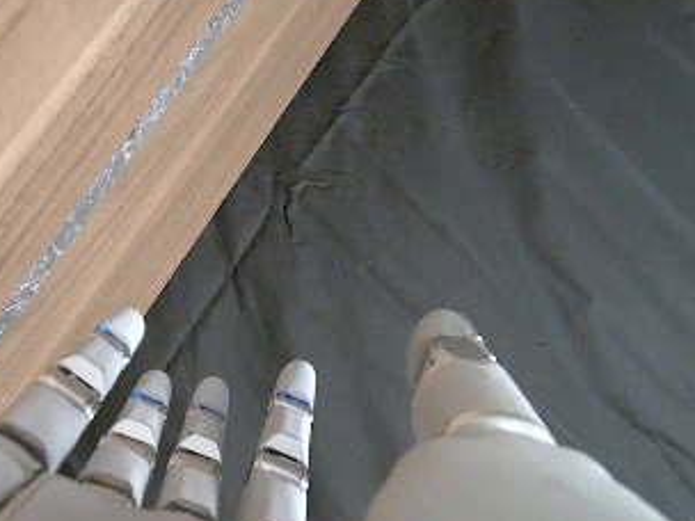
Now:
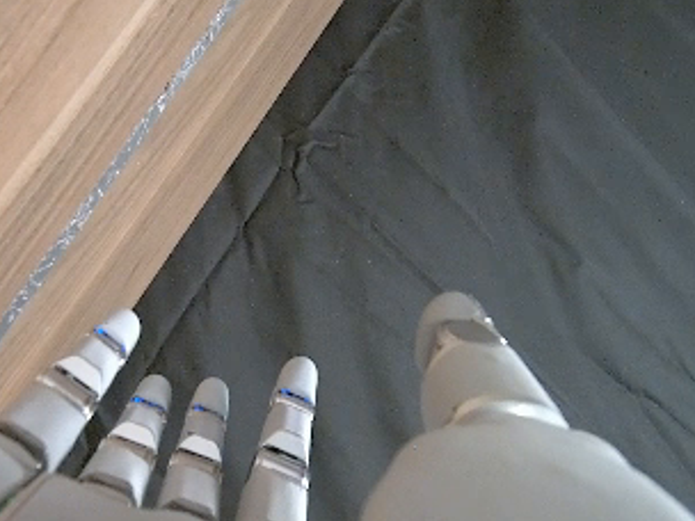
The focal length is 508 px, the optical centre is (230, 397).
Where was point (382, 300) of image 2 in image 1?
[381, 345]
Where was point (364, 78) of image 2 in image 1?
[357, 116]
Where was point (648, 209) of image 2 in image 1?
[658, 244]
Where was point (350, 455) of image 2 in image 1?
[351, 513]
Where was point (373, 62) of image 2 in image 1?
[366, 100]
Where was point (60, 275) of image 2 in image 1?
[16, 338]
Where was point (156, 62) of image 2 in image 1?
[117, 106]
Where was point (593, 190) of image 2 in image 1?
[600, 226]
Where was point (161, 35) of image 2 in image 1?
[120, 76]
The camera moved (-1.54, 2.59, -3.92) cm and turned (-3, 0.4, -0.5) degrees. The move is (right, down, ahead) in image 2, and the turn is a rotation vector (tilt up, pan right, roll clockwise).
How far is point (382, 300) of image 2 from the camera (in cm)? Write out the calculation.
Same point in image 1: (381, 345)
Lens distortion: small, but non-square pixels can throw off triangulation
Depth ≈ 62.7 cm
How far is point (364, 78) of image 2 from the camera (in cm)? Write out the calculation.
Same point in image 1: (357, 116)
Lens distortion: small, but non-square pixels can throw off triangulation
Depth ≈ 64.7 cm
